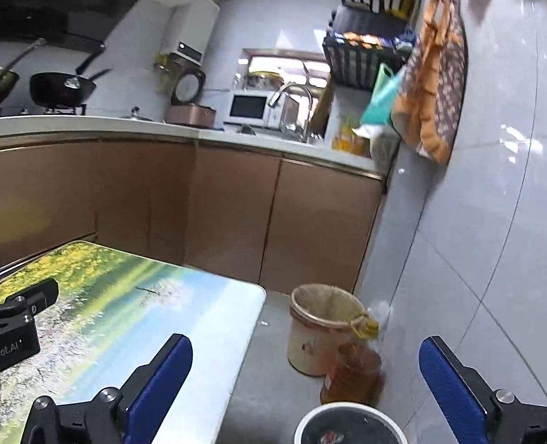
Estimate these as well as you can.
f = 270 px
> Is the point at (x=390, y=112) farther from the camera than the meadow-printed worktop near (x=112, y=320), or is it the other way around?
point at (x=390, y=112)
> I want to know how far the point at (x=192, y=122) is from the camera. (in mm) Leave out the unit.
1558
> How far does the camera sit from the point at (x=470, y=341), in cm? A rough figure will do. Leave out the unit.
34
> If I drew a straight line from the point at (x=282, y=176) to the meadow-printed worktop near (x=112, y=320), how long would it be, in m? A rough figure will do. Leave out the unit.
0.95
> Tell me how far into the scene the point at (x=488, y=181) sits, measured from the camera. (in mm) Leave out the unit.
428
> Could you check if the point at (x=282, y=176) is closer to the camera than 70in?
yes
